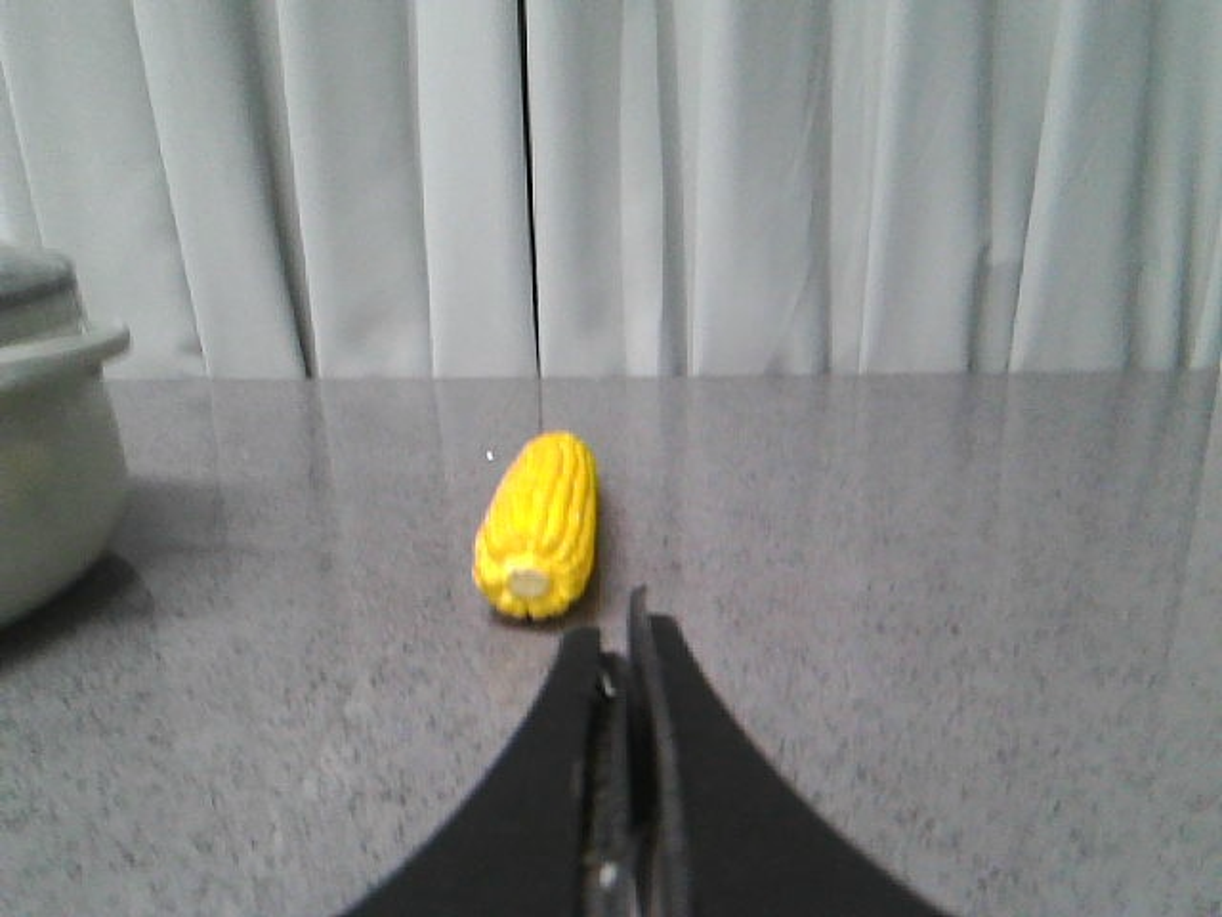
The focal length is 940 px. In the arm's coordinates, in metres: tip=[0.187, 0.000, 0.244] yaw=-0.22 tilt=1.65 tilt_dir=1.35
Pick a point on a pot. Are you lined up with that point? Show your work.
Pot: at (62, 449)
Spot straight below the gripper: below the picture
Offset right in the picture ≈ -0.236 m
Offset up in the picture ≈ 0.270 m
Picture right, in the arm's axes = (cos(yaw), sin(yaw)) = (cos(-0.22), sin(-0.22)) = (0.976, -0.218)
Picture up, in the arm's axes = (-sin(yaw), cos(yaw)) = (0.218, 0.976)
Move = offset right × picture right + offset up × picture up = -0.236 × (0.976, -0.218) + 0.270 × (0.218, 0.976) = (-0.171, 0.315) m
Goal = tip + move = (0.187, 0.000) + (-0.171, 0.315) = (0.016, 0.315) m
Distance to move = √((-0.171)² + 0.315²) = 0.358 m
Lined up (within 0.02 m)? 0.358 ≥ 0.02, so no
